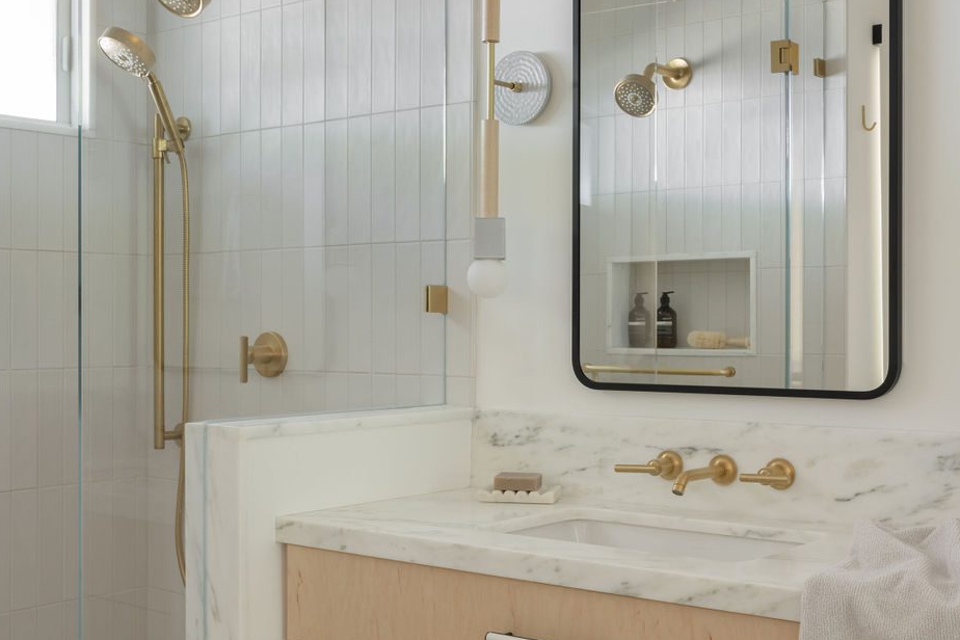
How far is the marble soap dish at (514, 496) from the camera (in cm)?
215.0
